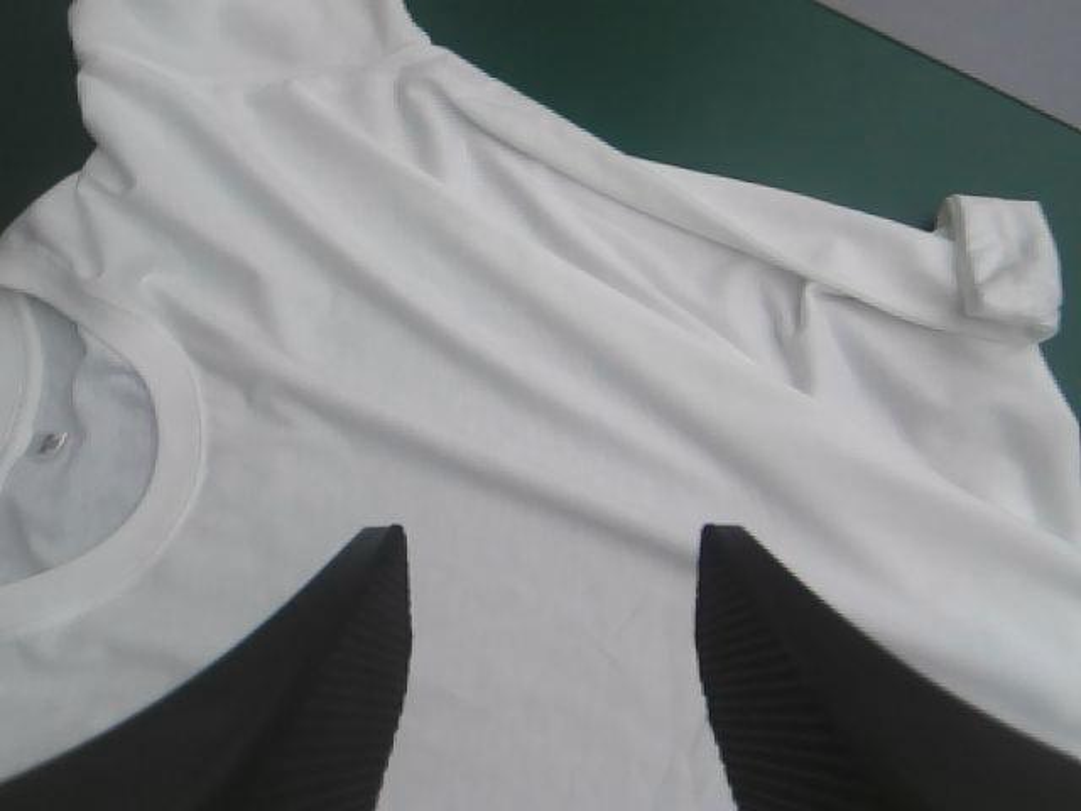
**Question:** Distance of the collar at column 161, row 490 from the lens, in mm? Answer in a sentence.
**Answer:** Seen from the camera, the collar at column 161, row 490 lies at a depth of 391 mm.

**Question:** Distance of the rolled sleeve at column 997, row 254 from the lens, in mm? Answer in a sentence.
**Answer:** Seen from the camera, the rolled sleeve at column 997, row 254 lies at a depth of 429 mm.

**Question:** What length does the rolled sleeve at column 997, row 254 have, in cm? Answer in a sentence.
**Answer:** Physically, the rolled sleeve at column 997, row 254 is about 7.3 cm in length.

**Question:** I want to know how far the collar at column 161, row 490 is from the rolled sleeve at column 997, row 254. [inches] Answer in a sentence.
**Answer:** In the real scene, the collar at column 161, row 490 and the rolled sleeve at column 997, row 254 are separated by 16.8 in, point to point.

